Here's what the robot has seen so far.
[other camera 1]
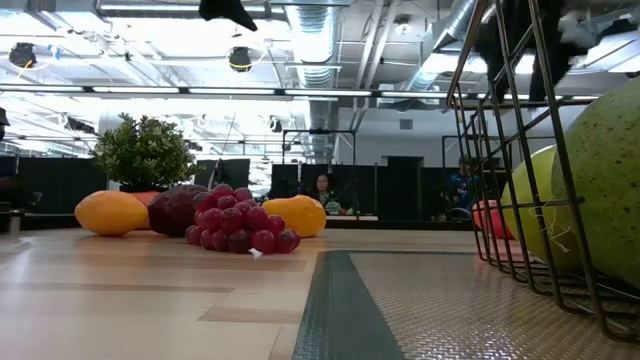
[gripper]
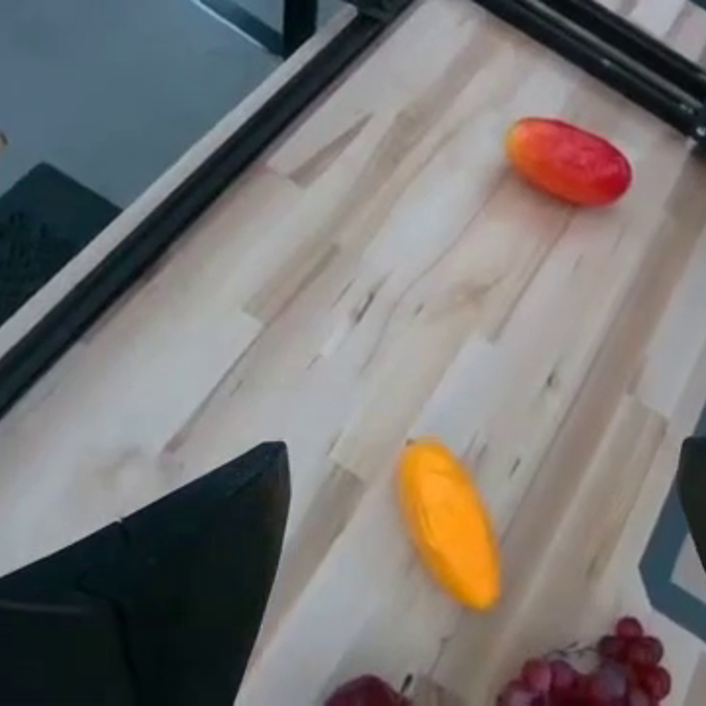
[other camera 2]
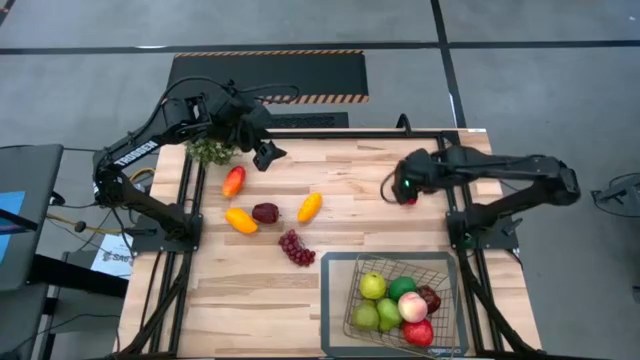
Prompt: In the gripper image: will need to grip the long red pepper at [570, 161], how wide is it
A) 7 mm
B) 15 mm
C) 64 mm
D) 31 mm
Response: C

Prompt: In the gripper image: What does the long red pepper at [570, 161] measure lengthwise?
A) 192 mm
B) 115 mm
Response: B

